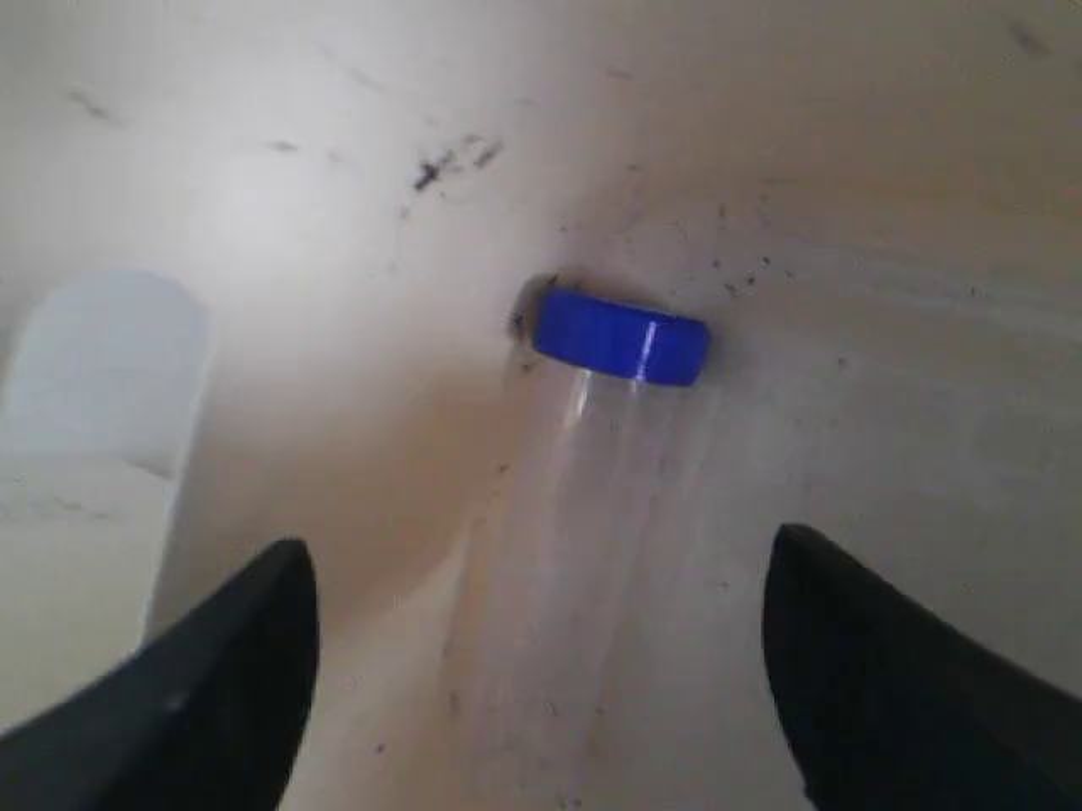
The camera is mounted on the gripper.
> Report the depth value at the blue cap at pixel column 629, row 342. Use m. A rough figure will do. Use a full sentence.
The blue cap at pixel column 629, row 342 is at a depth of 0.16 m.
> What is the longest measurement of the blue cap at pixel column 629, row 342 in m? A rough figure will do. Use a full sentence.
From one end to the other, the blue cap at pixel column 629, row 342 is roughly 0.03 m.
